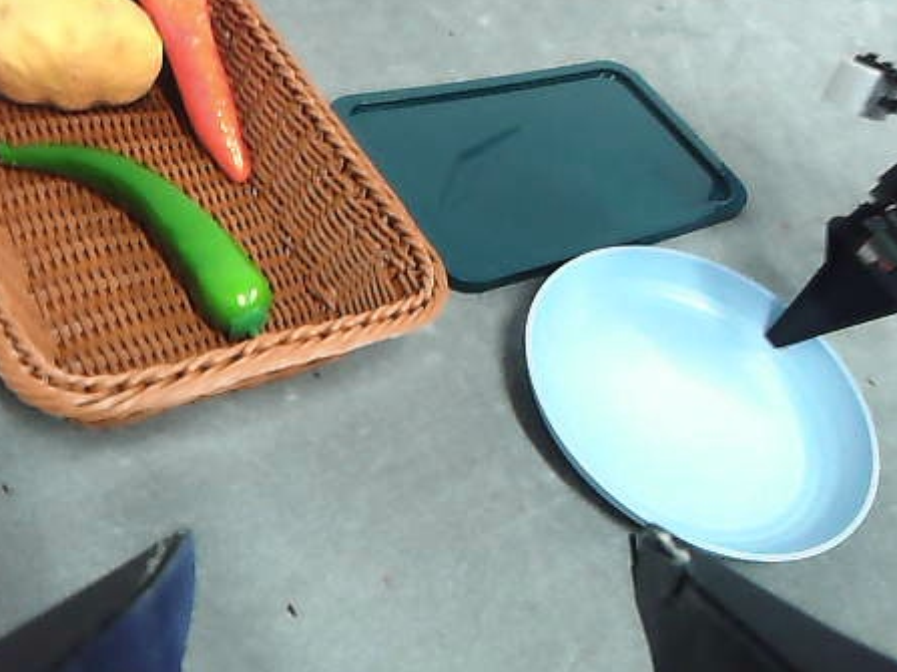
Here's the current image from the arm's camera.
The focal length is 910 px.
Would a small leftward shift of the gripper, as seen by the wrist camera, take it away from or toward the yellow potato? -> toward
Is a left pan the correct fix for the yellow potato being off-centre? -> yes
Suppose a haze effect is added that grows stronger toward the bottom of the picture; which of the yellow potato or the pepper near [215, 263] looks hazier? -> the pepper
